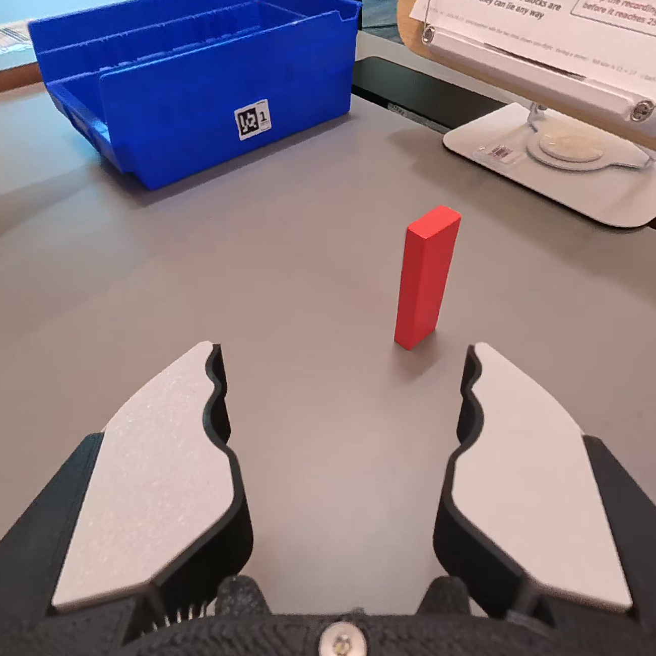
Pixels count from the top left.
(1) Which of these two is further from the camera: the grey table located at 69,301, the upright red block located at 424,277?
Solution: The grey table
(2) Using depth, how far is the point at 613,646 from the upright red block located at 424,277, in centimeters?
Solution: 19.6 centimetres
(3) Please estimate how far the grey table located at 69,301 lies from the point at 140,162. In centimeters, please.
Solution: 15.5 centimetres
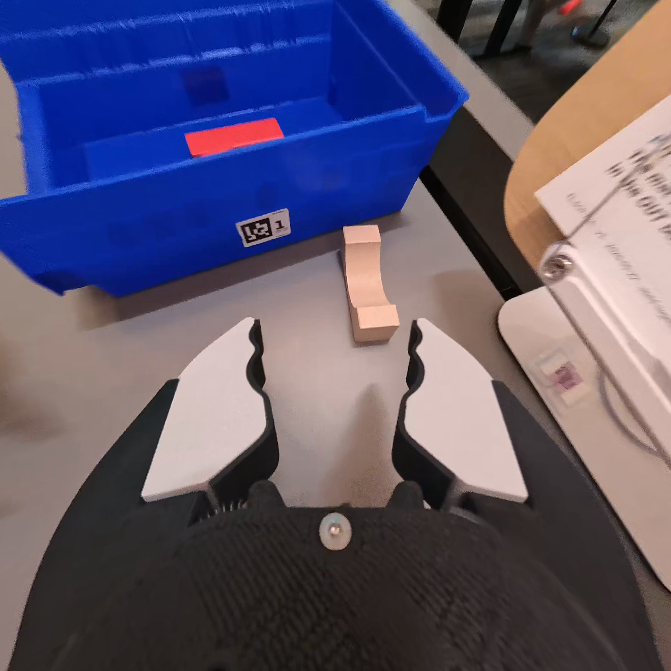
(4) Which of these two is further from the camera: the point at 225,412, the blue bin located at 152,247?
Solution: The blue bin located at 152,247
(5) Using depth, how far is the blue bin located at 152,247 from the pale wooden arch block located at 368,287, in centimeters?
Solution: 15.8 centimetres
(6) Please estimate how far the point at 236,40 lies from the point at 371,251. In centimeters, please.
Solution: 24.0 centimetres
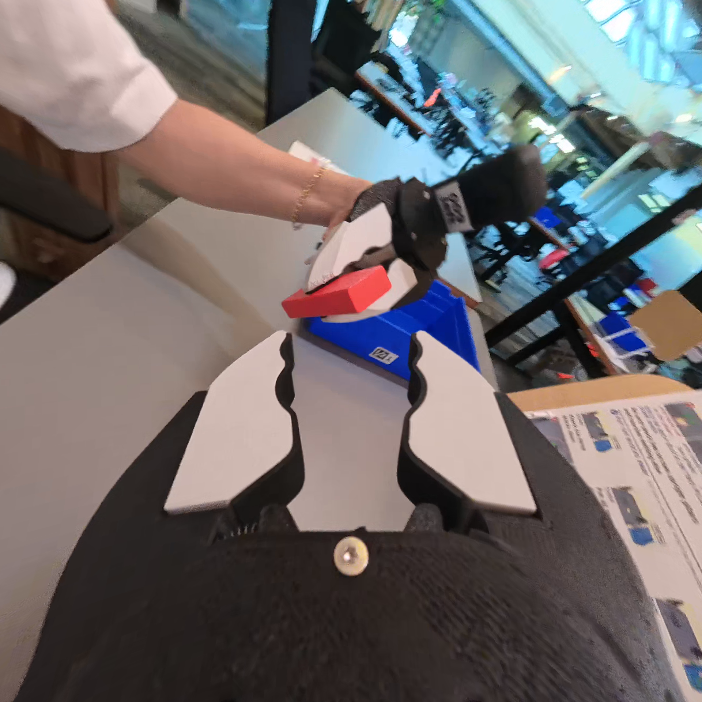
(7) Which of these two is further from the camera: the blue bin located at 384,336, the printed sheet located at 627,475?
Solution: The blue bin
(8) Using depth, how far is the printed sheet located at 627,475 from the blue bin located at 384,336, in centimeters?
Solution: 31.5 centimetres
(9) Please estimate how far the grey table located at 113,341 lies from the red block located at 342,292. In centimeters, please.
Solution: 29.6 centimetres
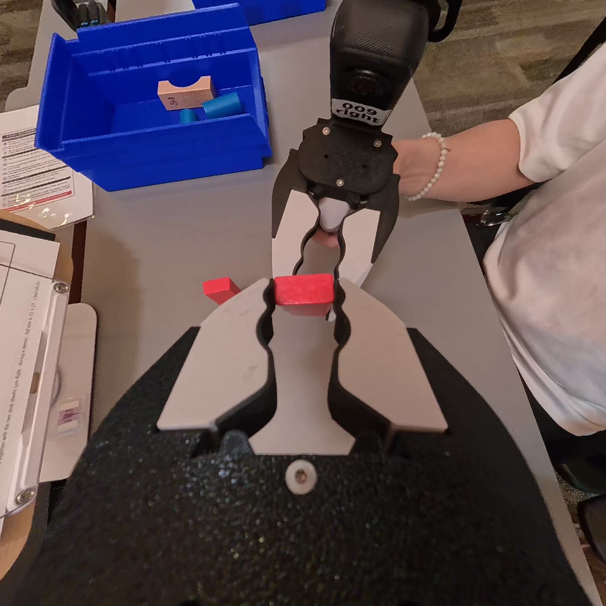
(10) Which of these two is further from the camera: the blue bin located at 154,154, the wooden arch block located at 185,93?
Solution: The wooden arch block
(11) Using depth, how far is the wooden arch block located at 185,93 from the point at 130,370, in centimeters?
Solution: 45.6 centimetres
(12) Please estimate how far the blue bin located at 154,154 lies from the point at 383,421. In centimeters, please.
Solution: 44.3 centimetres
